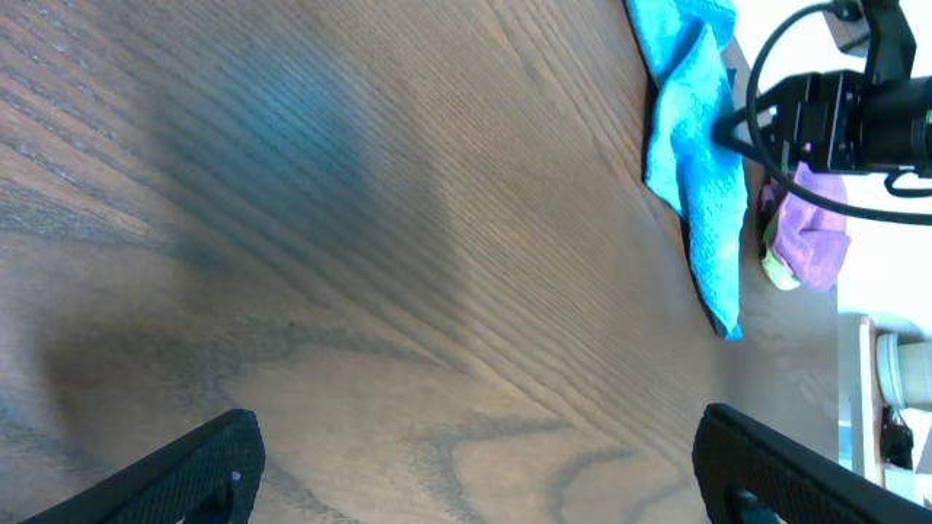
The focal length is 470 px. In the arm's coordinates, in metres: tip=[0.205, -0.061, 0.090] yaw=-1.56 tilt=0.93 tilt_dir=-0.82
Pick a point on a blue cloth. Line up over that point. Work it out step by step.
Blue cloth: at (685, 28)
Spot straight below the gripper: (264, 379)
Error right in the image: about 0.321 m
Error up in the image: about 0.269 m
Image right, in the arm's axes = (cos(yaw), sin(yaw)) = (cos(-1.56), sin(-1.56)) = (0.011, -1.000)
Image up, in the arm's axes = (-sin(yaw), cos(yaw)) = (1.000, 0.011)
Move = error right * image right + error up * image up = 0.321 * (0.011, -1.000) + 0.269 * (1.000, 0.011) = (0.273, -0.318) m
New position = tip + move = (0.205, -0.061) + (0.273, -0.318) = (0.478, -0.379) m
Length of the move = sqrt(0.273^2 + (-0.318)^2) = 0.419 m
Lined up to begin with (within 0.02 m)? 0.419 >= 0.02, so no
